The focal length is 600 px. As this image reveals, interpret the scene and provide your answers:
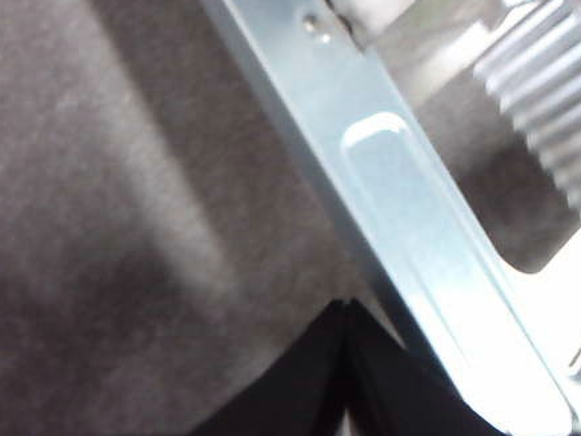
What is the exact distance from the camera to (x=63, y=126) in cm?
13.7

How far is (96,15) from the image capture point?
14.9 cm

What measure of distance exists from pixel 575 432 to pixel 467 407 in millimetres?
43

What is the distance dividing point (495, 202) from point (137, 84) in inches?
5.37

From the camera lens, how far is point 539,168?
0.806 feet

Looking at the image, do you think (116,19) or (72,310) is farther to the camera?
(116,19)

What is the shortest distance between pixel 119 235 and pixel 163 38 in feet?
0.179

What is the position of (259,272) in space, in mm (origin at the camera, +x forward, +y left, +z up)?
(155, 8, -14)

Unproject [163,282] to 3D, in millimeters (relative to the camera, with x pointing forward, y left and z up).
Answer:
(140, 28, -14)

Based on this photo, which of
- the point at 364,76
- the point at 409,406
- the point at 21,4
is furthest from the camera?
the point at 21,4

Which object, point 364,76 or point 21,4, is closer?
point 364,76

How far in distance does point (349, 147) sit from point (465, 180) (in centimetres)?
12.4

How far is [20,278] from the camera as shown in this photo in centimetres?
12.4

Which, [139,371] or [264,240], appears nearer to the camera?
[139,371]

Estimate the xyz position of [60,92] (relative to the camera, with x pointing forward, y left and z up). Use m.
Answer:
(0.139, 0.051, 0.028)

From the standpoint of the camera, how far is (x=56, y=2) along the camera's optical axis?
14.5 centimetres

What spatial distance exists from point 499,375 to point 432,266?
2.3cm

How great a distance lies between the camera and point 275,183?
0.166 m

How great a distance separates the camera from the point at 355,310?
0.122 metres

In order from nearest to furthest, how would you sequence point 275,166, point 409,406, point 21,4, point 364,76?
point 409,406 → point 364,76 → point 21,4 → point 275,166

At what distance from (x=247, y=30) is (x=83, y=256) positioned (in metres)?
0.061

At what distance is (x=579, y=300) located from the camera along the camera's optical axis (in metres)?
0.138

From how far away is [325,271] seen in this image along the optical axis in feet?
0.549
